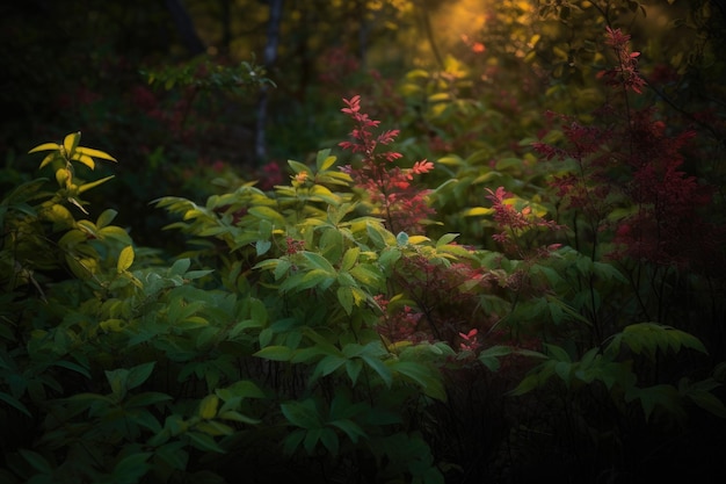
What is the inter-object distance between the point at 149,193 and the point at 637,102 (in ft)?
13.2

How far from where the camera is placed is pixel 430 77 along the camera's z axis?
5.73 m

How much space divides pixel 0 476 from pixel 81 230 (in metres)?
1.27

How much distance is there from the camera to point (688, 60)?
3.53m

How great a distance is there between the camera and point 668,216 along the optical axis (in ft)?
8.82

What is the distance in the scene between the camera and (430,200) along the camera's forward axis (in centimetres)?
347

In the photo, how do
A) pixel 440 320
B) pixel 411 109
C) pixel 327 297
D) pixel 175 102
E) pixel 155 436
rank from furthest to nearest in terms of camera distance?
pixel 175 102
pixel 411 109
pixel 440 320
pixel 327 297
pixel 155 436

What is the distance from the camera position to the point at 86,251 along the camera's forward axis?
322cm

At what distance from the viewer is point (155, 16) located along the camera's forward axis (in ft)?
33.4

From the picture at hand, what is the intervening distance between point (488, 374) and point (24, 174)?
368 cm

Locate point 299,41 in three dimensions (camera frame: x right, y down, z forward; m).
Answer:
(-0.96, -3.06, 9.97)

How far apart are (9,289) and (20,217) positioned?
36cm

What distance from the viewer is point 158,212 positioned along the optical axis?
19.4 ft

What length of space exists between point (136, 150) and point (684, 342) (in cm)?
514

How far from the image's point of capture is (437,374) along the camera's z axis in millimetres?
2473

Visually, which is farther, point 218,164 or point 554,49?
point 218,164

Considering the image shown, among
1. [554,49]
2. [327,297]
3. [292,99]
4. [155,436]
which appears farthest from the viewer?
[292,99]

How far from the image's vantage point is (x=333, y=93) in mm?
8016

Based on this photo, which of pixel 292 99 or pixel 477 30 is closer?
pixel 477 30

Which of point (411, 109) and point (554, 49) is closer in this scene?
point (554, 49)

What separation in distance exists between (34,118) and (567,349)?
5.41 m

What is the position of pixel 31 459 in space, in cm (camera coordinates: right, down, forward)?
(-106, 70, 210)

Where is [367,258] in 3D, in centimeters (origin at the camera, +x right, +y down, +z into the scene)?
(2, 7, 271)
